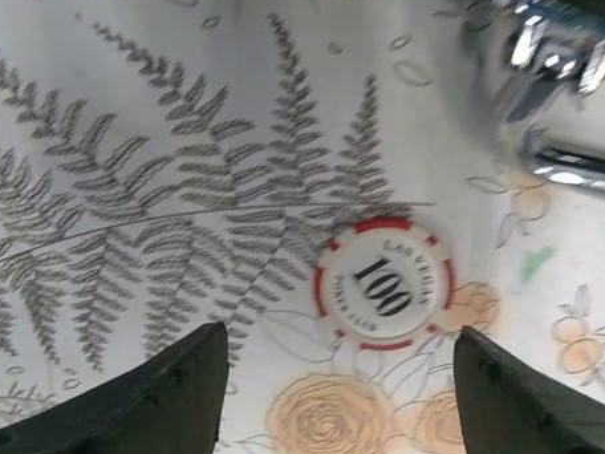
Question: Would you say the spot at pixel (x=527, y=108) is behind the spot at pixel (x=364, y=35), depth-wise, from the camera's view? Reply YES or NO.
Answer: NO.

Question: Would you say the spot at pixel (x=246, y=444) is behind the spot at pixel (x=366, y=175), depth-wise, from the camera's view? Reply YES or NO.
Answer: YES.

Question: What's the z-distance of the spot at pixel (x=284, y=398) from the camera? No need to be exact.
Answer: Approx. 7 inches.

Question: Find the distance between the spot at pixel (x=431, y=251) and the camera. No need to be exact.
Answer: Approx. 6 inches.

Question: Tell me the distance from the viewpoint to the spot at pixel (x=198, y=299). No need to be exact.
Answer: Approx. 7 inches.

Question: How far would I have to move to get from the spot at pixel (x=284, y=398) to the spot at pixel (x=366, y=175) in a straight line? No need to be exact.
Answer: Approx. 3 inches.

